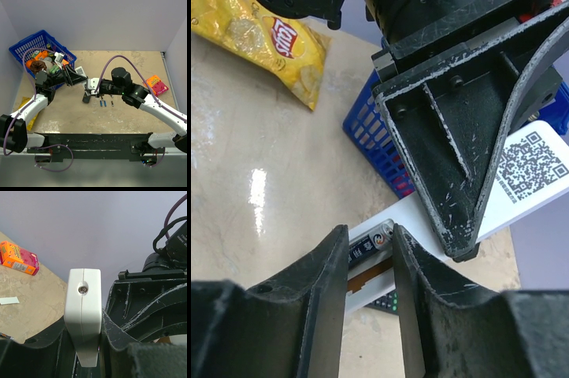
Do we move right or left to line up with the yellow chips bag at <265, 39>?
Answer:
left
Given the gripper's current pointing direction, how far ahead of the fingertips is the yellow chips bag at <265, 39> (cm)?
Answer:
38.8cm
